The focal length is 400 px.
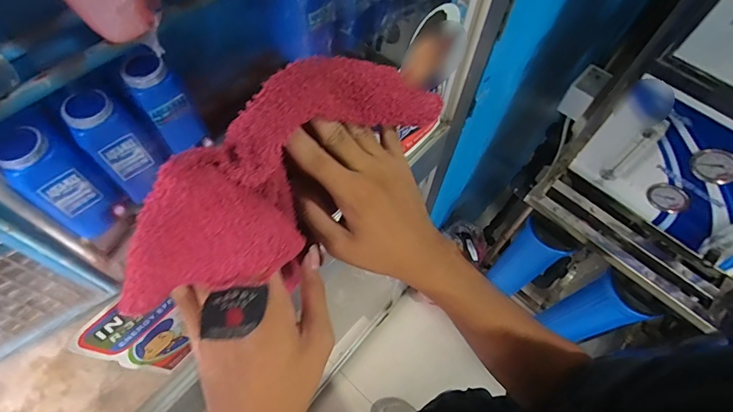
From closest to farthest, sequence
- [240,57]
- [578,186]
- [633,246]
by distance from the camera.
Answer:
[633,246], [578,186], [240,57]

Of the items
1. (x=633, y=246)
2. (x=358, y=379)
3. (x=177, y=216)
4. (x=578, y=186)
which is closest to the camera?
(x=177, y=216)

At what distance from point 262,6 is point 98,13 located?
597mm

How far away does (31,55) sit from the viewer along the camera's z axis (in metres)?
1.106

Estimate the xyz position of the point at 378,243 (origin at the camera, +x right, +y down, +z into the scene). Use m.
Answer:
(0.009, 0.027, 0.297)

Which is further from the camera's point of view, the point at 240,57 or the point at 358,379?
the point at 240,57

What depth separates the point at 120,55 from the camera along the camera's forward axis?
1.099m

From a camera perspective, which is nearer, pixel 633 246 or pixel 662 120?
pixel 662 120

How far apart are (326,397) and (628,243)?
37.85 inches

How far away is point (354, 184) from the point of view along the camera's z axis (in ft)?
0.912

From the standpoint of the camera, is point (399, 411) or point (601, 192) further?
point (399, 411)

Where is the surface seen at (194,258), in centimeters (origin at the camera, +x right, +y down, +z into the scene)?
(-9.7, 3.0, 22.8)

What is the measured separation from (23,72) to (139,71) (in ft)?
1.012

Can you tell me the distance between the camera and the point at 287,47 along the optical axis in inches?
62.35

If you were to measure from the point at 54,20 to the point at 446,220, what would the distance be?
120.3 centimetres

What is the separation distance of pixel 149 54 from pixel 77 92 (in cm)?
21.3

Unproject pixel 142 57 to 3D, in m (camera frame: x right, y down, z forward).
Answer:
(-0.623, -0.415, 1.126)

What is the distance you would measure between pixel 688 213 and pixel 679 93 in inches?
9.59

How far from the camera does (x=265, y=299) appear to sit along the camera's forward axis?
0.767 ft

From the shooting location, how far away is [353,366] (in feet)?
4.288

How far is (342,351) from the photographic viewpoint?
1294 mm

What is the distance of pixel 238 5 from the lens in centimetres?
137.7

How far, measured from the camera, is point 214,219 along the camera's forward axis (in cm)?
21.8
